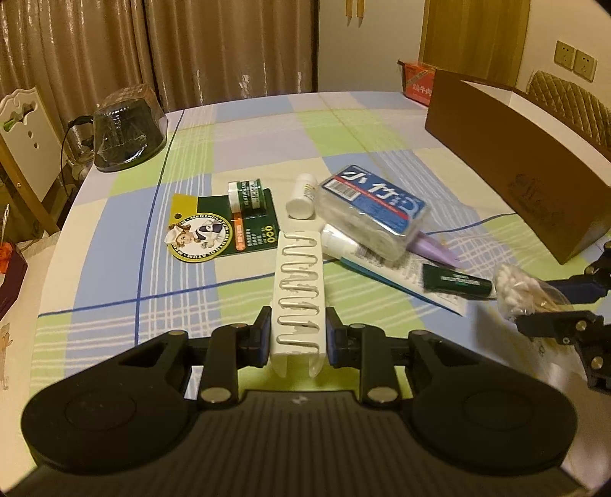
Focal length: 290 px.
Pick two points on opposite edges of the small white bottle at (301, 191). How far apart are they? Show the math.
Actual size ≈ 4.7 cm
Edge pixels: (299, 220), (303, 174)
Size in the image = √((303 − 299)² + (220 − 174)²) = 46 px
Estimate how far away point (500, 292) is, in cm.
14.2
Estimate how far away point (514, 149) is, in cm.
26.7
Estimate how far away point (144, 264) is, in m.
0.234
